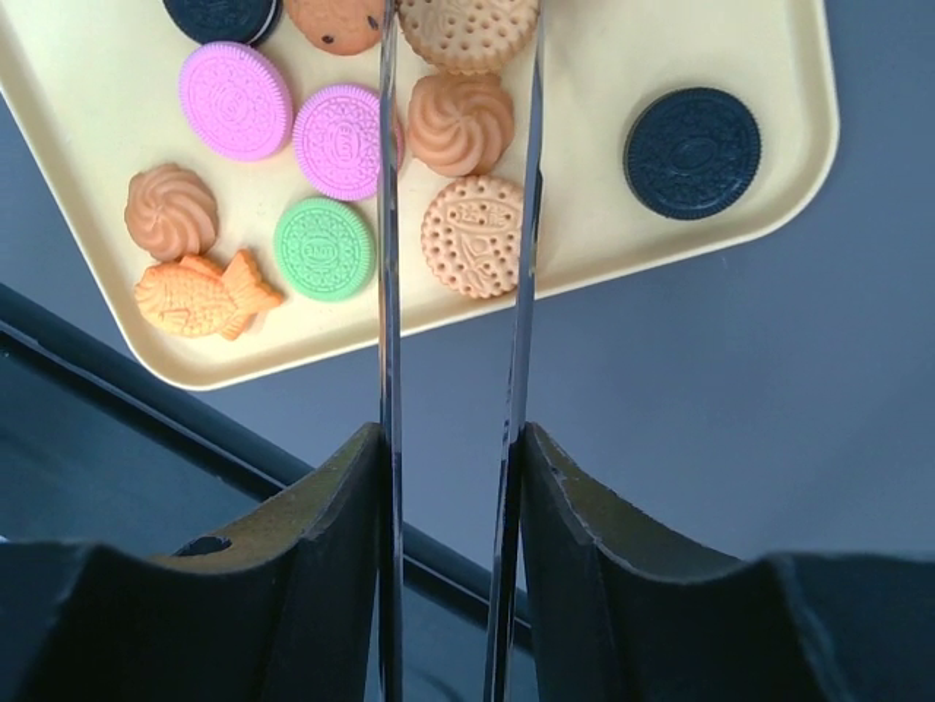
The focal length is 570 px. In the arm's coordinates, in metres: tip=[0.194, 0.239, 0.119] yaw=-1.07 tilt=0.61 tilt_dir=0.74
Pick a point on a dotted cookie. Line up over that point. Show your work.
Dotted cookie: at (459, 35)
Spot straight below the gripper: (496, 333)
Error right in the picture ≈ -0.012 m
Error up in the picture ≈ 0.113 m
Picture right, in the arm's axes = (cos(yaw), sin(yaw)) = (cos(-1.07), sin(-1.07)) = (0.480, -0.877)
Picture up, in the arm's axes = (-sin(yaw), cos(yaw)) = (0.877, 0.480)
Move = error right · picture right + error up · picture up = -0.012 · (0.480, -0.877) + 0.113 · (0.877, 0.480) = (0.093, 0.065) m
New position = tip + move = (0.194, 0.239) + (0.093, 0.065) = (0.287, 0.304) m
Distance to move = √(0.093² + 0.065²) = 0.113 m
Lined up before the move (within 0.02 m)? 0.113 ≥ 0.02, so no
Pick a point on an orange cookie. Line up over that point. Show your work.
Orange cookie: at (472, 223)
Spot straight below the gripper: (496, 333)
Error right in the picture ≈ -0.009 m
Error up in the picture ≈ 0.048 m
Picture right, in the arm's axes = (cos(yaw), sin(yaw)) = (cos(-1.07), sin(-1.07)) = (0.480, -0.877)
Picture up, in the arm's axes = (-sin(yaw), cos(yaw)) = (0.877, 0.480)
Move = error right · picture right + error up · picture up = -0.009 · (0.480, -0.877) + 0.048 · (0.877, 0.480) = (0.038, 0.031) m
New position = tip + move = (0.194, 0.239) + (0.038, 0.031) = (0.232, 0.270) m
Distance to move = √(0.038² + 0.031²) = 0.049 m
Lined up before the move (within 0.02 m)? 0.049 ≥ 0.02, so no
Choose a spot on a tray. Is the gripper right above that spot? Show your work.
Tray: at (89, 69)
Spot straight below the gripper: (496, 333)
Error right in the picture ≈ -0.177 m
Error up in the picture ≈ 0.110 m
Picture right, in the arm's axes = (cos(yaw), sin(yaw)) = (cos(-1.07), sin(-1.07)) = (0.480, -0.877)
Picture up, in the arm's axes = (-sin(yaw), cos(yaw)) = (0.877, 0.480)
Move = error right · picture right + error up · picture up = -0.177 · (0.480, -0.877) + 0.110 · (0.877, 0.480) = (0.012, 0.208) m
New position = tip + move = (0.194, 0.239) + (0.012, 0.208) = (0.206, 0.447) m
Distance to move = √(0.012² + 0.208²) = 0.208 m
Lined up (within 0.02 m)? 0.208 ≥ 0.02, so no
